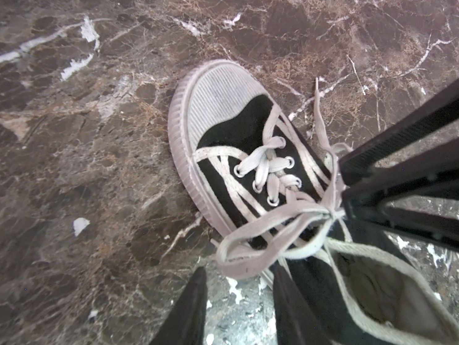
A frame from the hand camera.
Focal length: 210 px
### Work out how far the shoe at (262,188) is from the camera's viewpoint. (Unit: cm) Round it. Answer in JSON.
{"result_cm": 14}

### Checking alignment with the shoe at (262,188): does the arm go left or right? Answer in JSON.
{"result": "right"}

